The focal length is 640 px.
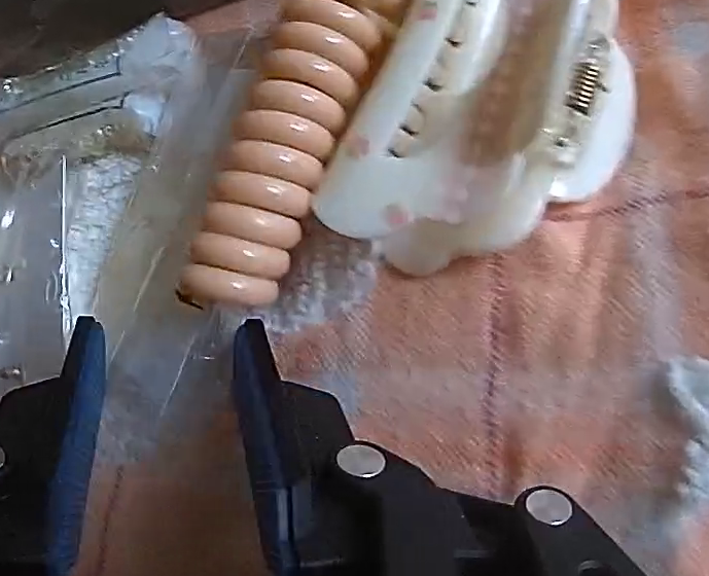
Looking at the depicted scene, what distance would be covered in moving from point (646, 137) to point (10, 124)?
0.490 feet

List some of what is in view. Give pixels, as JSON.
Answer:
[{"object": "peach spiral hair tie", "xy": [276, 124]}, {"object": "clear plastic sleeve", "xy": [142, 228]}]

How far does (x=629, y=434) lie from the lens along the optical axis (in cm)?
8.9

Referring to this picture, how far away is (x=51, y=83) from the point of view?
14.3 centimetres

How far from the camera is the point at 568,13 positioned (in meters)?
0.086

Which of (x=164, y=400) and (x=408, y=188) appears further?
(x=164, y=400)

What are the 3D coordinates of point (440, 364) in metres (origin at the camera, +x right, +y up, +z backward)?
(0.015, -0.013, -0.107)

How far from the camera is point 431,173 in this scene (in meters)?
0.095

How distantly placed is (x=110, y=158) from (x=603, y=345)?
117mm

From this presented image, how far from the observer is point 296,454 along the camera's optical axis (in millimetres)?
84

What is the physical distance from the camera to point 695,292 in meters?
0.090

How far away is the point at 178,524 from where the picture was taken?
0.114 metres

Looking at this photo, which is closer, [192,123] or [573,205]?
[573,205]

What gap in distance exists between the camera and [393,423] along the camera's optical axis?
0.107 meters

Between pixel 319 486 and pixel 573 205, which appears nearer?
pixel 319 486

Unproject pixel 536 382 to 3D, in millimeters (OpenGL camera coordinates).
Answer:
(30, -16, -99)

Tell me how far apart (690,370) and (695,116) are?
42 millimetres
